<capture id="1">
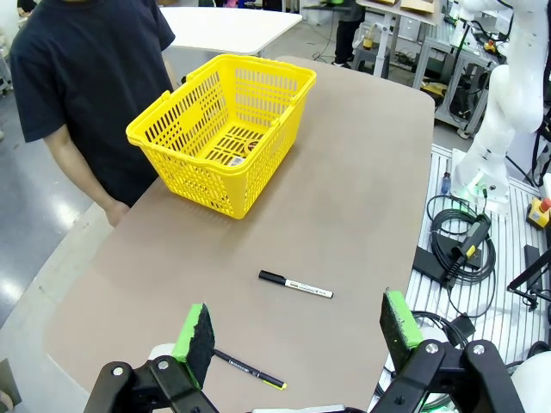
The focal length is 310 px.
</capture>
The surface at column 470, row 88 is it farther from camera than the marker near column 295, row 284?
Yes
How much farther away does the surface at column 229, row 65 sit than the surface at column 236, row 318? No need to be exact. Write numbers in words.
Nineteen centimetres
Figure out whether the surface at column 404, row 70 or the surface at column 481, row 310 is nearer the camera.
The surface at column 481, row 310
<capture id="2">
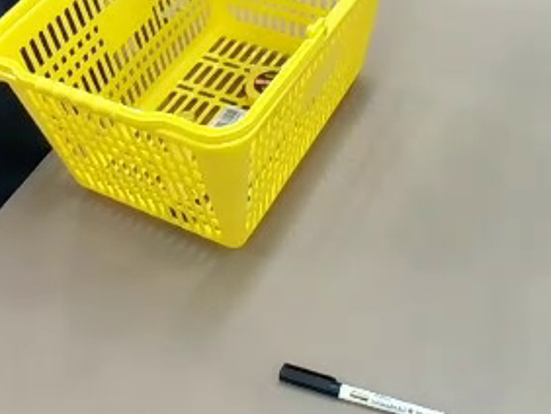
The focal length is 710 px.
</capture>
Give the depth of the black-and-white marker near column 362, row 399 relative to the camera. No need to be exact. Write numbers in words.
Fifty-four centimetres
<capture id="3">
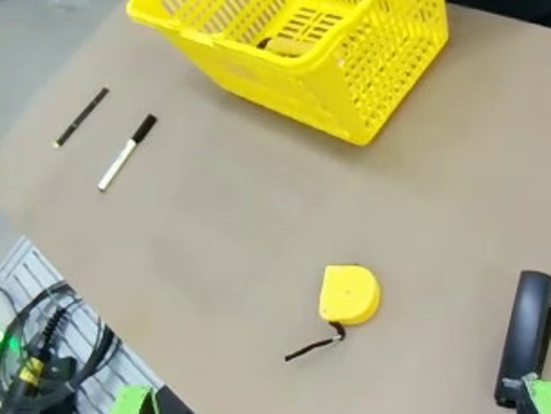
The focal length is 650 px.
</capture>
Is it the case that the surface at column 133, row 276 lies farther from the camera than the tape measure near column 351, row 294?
Yes
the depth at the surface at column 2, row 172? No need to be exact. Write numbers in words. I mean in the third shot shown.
One hundred eleven centimetres
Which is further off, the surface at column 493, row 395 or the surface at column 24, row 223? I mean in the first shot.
The surface at column 24, row 223
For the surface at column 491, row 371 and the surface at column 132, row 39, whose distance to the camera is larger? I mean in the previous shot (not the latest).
The surface at column 132, row 39
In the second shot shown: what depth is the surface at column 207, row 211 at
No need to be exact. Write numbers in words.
Fifty-nine centimetres
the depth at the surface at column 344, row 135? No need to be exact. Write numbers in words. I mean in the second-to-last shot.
Seventy-two centimetres
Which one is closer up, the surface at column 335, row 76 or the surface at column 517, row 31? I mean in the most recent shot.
The surface at column 335, row 76
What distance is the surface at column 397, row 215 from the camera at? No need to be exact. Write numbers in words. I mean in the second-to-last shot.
Sixty-five centimetres
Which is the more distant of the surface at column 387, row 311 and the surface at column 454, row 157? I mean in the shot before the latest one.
The surface at column 454, row 157
